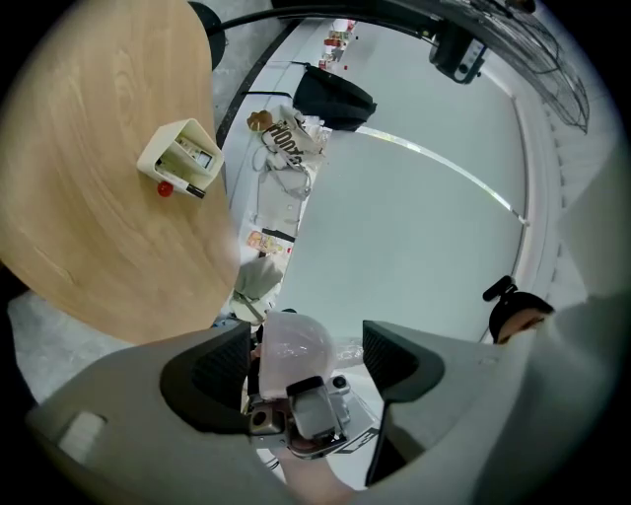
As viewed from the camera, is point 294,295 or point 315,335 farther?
point 294,295

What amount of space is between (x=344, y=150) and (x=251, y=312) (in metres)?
1.204

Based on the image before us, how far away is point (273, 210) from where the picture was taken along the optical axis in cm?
79.1

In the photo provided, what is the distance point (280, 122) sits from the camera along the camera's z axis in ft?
1.866

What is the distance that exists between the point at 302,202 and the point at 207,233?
0.518 m

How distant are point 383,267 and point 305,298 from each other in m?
0.548

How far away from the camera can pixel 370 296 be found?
0.918m

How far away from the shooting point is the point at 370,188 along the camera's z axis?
33.97 inches

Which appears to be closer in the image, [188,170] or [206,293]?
[188,170]

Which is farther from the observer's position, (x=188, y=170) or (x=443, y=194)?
(x=443, y=194)

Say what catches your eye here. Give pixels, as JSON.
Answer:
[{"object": "container", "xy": [292, 343]}]

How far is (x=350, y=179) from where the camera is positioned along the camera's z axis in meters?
0.874

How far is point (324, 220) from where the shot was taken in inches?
36.02

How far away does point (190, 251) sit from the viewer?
37.3 cm

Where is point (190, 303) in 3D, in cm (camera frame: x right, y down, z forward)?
(-42.5, 18.1, 41.4)

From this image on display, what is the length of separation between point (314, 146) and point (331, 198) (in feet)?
1.067

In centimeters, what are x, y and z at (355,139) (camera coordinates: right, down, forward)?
(28.3, -75.5, 84.7)

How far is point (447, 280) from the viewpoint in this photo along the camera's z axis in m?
0.838
